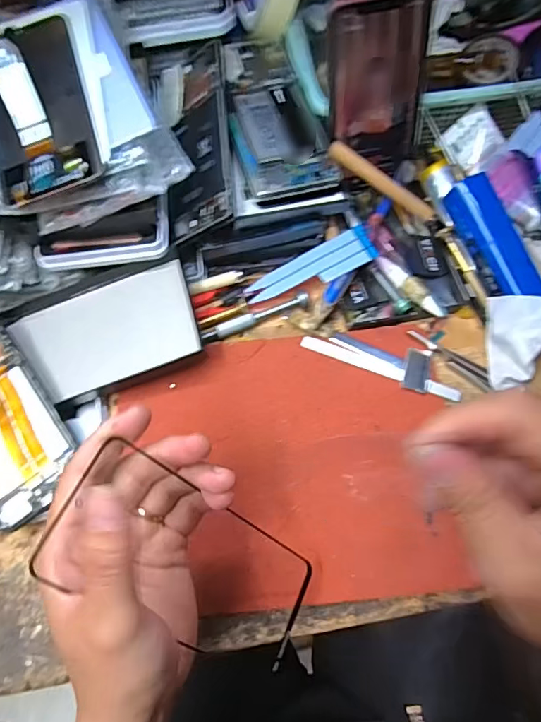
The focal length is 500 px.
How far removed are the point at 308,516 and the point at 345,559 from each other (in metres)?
0.04

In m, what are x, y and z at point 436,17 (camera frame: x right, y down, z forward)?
(0.150, -0.308, 0.465)

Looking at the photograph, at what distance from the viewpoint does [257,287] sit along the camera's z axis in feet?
1.40

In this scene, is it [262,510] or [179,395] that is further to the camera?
[179,395]

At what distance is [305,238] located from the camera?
1.388 feet

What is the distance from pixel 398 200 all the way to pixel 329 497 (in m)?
0.25

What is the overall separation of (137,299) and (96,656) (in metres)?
0.27

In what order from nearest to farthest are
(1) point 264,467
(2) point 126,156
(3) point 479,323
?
(2) point 126,156 < (1) point 264,467 < (3) point 479,323

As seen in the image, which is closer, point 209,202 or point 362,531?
point 362,531

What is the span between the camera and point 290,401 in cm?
38.9

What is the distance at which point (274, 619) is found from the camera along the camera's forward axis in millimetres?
326

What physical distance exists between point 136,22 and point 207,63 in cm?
6.2

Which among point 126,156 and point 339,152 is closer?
point 126,156

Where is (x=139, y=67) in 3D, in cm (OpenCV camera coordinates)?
(-10.6, -23.6, 41.8)

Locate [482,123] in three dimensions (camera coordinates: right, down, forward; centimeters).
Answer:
(18.2, -20.3, 43.7)

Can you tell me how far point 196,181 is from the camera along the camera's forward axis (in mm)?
399

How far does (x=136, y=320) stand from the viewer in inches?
15.84

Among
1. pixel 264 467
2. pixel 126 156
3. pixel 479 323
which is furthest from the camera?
pixel 479 323

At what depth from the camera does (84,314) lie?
16.38 inches

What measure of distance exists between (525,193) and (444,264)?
0.09 m

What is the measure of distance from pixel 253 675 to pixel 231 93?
1.623 feet

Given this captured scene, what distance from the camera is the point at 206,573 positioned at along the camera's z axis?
0.34 metres

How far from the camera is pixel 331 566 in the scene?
13.32 inches
